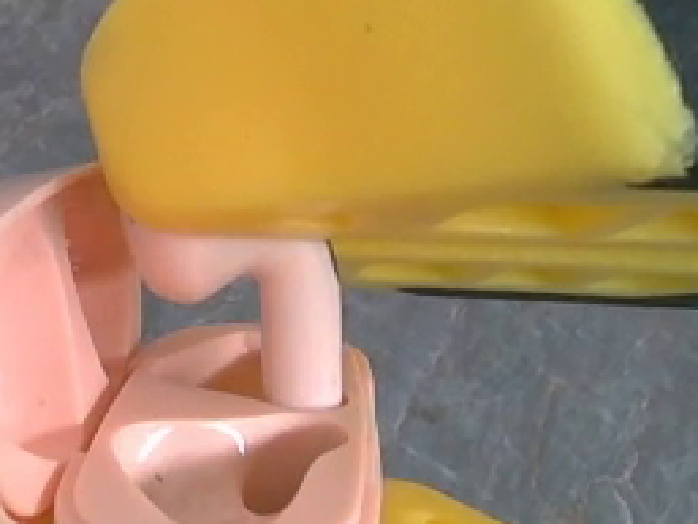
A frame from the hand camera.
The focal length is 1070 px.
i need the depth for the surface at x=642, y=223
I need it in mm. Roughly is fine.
~75mm
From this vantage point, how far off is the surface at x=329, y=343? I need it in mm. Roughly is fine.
~81mm
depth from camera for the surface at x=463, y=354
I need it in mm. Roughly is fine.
~440mm
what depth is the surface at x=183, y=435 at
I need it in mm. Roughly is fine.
~74mm
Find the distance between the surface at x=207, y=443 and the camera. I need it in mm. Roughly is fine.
~75mm
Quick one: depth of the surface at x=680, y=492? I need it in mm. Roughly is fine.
~445mm
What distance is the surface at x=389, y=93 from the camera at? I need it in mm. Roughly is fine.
~65mm
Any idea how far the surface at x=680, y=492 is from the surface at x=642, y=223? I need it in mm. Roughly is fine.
~396mm
